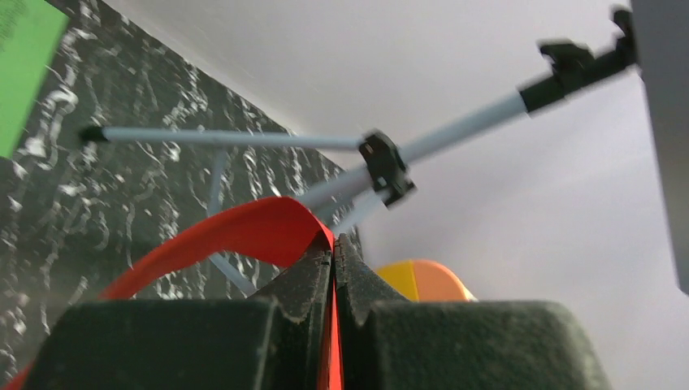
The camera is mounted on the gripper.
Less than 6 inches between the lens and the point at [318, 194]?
no
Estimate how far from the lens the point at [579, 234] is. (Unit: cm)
69.3 centimeters
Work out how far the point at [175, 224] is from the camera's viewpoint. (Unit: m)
0.436 meters
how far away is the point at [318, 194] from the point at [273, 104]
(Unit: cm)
46.5 centimeters
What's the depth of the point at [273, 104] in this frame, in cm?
72.2 centimeters
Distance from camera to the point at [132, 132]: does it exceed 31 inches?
no
